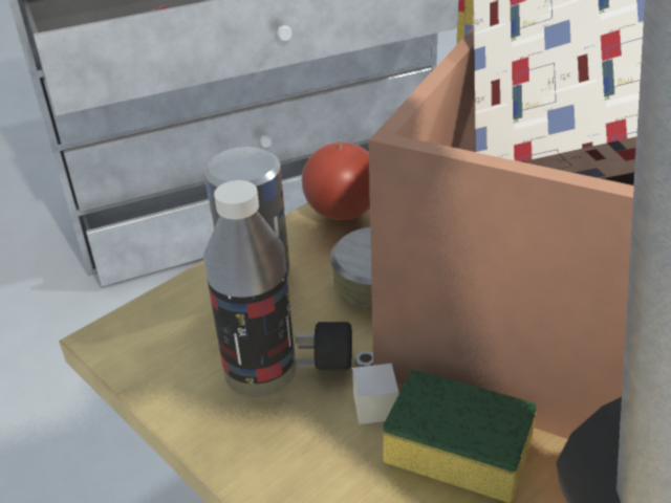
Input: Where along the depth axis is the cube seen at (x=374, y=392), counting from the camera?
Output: 24.8 in
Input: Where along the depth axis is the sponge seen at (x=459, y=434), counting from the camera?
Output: 22.9 in
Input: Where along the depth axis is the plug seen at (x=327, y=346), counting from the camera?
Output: 26.3 in
